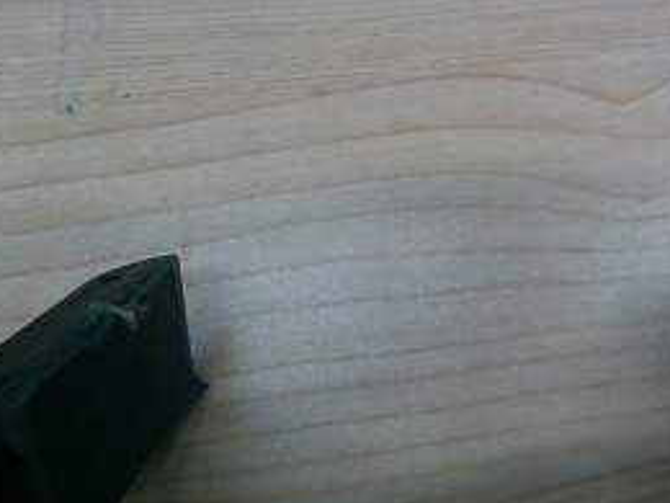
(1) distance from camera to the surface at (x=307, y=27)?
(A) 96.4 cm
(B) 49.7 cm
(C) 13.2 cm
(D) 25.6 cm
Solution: (C) 13.2 cm
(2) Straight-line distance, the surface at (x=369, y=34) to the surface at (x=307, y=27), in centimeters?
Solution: 1.5 cm
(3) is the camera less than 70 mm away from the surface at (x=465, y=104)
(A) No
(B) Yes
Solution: (A) No
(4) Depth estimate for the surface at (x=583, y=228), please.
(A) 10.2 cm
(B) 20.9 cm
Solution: (A) 10.2 cm
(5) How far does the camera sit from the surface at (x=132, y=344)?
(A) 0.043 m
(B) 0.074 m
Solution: (B) 0.074 m
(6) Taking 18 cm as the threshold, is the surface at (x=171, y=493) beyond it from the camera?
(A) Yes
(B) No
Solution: (B) No
